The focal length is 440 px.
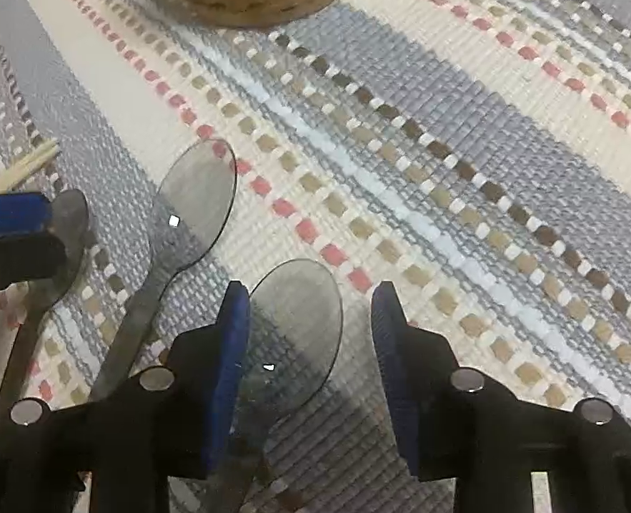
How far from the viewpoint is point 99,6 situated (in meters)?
0.226

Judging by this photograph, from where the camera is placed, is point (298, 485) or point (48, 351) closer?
point (298, 485)

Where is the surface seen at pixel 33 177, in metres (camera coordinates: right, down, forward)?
(-0.144, -0.036, 0.189)

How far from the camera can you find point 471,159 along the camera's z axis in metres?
0.157

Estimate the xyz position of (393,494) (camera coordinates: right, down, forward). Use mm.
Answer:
(25, 78, 127)

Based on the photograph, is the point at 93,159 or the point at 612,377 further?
the point at 93,159

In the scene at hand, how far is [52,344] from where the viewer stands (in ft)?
0.523

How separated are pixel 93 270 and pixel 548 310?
17.4 centimetres

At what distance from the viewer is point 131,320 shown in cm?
15.7

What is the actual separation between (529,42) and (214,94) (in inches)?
5.84

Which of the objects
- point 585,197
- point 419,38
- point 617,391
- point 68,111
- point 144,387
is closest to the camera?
point 144,387

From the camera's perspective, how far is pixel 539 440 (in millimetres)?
67

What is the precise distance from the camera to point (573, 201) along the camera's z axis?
0.145 meters

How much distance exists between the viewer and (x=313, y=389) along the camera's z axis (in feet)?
0.464

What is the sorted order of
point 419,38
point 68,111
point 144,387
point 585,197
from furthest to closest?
1. point 68,111
2. point 419,38
3. point 585,197
4. point 144,387

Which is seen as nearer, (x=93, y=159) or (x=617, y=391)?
(x=617, y=391)

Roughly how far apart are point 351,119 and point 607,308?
12.3cm

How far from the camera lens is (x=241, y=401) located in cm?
14.4

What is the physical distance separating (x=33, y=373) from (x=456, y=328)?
6.67 inches

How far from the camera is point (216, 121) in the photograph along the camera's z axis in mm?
180

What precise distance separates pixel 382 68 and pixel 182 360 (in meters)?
0.145

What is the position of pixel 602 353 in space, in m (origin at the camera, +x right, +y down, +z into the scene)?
(0.099, 0.038, 0.128)

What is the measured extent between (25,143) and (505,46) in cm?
25.1
